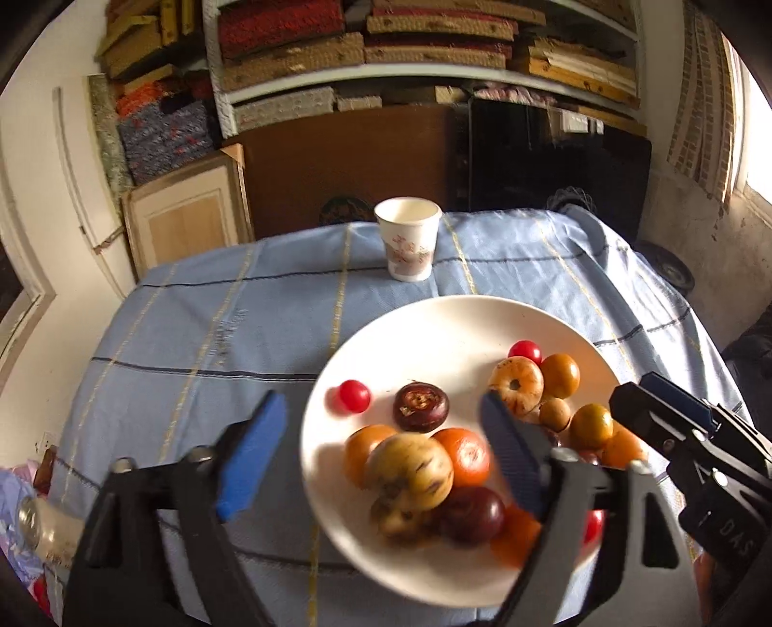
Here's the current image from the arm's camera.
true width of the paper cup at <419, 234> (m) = 0.06
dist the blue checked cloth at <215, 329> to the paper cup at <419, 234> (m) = 0.26
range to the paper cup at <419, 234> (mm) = 310
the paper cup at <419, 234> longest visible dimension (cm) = 10
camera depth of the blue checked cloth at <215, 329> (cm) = 32
